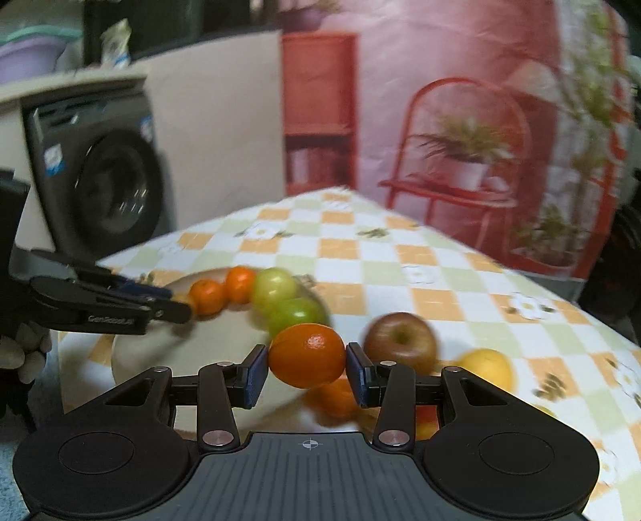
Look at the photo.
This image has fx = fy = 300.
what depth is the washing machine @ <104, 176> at Around 93.4 centimeters.
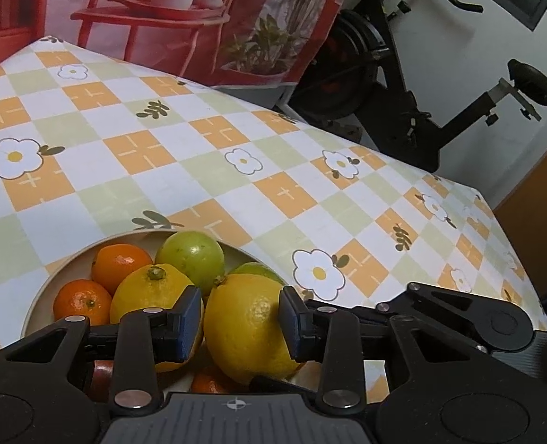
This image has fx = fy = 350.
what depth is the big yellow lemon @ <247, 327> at Around 15.3 centimeters.
